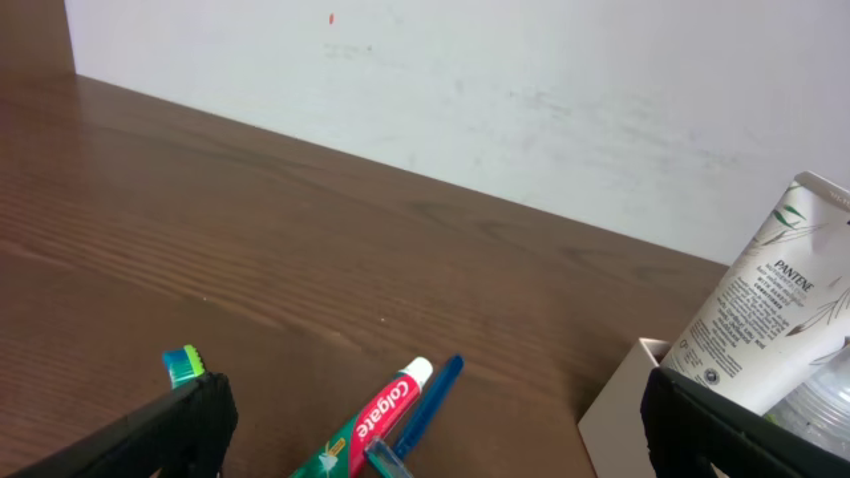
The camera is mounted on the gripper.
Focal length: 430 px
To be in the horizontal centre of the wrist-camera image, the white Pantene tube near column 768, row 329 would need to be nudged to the left.
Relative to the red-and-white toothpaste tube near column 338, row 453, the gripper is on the right.
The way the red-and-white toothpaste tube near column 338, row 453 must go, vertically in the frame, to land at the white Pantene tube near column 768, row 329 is up.
